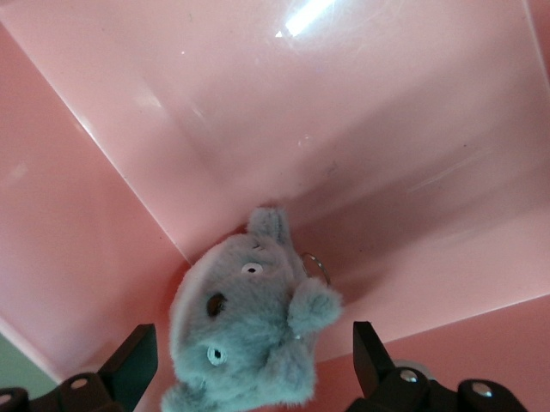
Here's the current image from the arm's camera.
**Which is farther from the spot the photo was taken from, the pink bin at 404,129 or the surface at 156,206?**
surface at 156,206

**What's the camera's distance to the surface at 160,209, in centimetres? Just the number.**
21.0

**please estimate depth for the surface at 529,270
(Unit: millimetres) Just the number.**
193

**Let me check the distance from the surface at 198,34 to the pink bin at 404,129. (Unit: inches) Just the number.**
4.4

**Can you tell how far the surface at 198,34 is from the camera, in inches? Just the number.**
6.4

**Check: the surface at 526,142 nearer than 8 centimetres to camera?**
Nope.

